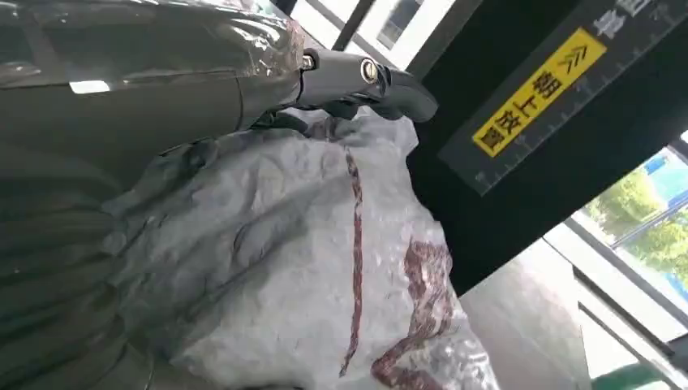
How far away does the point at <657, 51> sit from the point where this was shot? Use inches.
7.6 inches

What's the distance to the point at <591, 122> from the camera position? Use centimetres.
21.8 centimetres

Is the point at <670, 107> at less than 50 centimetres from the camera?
yep

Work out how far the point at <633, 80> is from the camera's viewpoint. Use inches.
8.0 inches

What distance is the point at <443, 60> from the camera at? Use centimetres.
24.9 centimetres

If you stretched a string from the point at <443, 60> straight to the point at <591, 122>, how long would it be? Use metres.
0.104 metres

